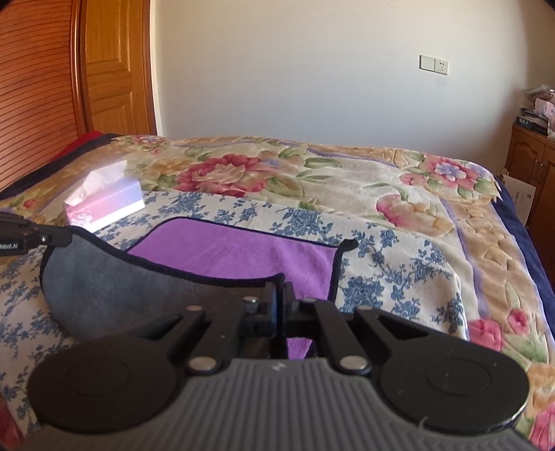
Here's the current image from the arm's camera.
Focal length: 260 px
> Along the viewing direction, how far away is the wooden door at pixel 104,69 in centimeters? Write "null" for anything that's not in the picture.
Approximately 113.1 centimeters.
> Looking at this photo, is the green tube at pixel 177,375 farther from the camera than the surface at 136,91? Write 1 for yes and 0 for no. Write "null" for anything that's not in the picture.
null
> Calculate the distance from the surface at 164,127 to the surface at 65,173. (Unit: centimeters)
Approximately 137.9 centimeters.
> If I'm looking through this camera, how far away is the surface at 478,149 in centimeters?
Approximately 113.2 centimeters.
